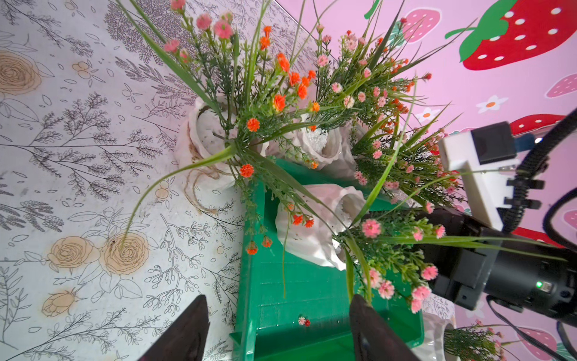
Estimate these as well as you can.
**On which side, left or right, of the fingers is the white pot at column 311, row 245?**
Right, I think.

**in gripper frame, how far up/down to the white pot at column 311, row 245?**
It's 66 mm down.

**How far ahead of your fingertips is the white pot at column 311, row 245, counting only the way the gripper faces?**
Around 108 mm forward.

